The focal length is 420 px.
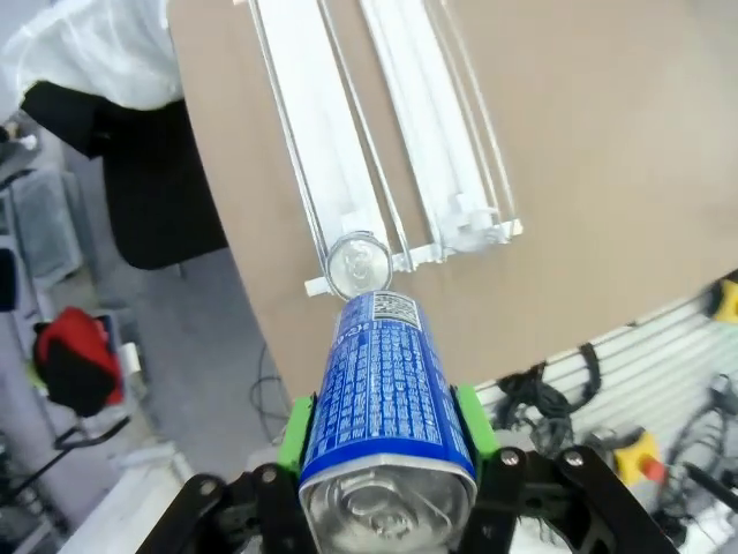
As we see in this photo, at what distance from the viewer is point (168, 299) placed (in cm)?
136.0

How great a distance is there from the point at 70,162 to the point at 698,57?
1879 millimetres

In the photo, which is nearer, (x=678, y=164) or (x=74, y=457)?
(x=678, y=164)

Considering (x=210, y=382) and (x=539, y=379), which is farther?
(x=210, y=382)

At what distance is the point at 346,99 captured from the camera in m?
0.417

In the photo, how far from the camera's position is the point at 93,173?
4.162 ft

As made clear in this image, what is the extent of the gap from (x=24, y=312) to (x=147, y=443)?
29.90 inches

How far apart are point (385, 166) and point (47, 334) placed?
134.7cm

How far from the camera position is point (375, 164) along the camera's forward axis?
43.3 centimetres

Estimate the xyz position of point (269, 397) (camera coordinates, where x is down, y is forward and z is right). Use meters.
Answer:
(0.355, 1.434, -0.387)

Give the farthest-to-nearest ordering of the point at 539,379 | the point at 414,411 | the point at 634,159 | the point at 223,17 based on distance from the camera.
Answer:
the point at 539,379 > the point at 634,159 > the point at 223,17 > the point at 414,411

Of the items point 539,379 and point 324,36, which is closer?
point 324,36

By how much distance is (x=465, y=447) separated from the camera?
0.354 ft

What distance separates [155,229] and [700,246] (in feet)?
3.652

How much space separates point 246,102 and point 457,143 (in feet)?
0.784

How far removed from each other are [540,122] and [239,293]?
115.7 cm

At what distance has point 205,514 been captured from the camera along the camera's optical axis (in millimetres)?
88

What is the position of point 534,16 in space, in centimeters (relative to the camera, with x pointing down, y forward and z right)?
(-34.5, 40.3, 19.2)

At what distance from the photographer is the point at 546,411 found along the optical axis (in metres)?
0.625

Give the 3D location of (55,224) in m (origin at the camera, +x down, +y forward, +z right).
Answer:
(-0.252, 1.108, -1.094)

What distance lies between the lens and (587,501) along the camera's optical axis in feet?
0.280

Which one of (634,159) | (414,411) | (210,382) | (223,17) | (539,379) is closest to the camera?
(414,411)

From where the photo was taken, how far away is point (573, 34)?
1.339ft
